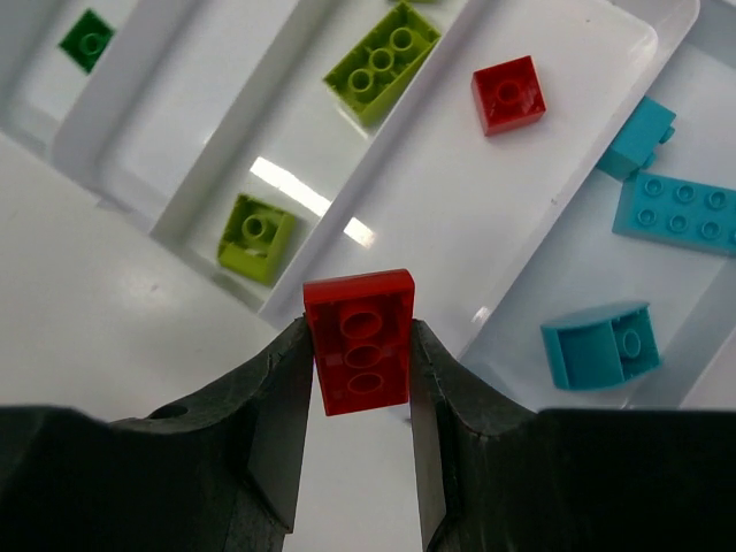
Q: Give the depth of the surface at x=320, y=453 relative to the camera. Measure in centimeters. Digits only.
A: 27.9
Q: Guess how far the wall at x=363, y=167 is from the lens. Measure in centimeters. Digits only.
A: 26.0
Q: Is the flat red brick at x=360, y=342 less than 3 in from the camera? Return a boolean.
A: false
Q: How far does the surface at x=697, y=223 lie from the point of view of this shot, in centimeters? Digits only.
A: 23.6
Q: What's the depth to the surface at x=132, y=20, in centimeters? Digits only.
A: 26.1
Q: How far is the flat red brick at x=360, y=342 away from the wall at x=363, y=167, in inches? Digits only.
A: 5.6
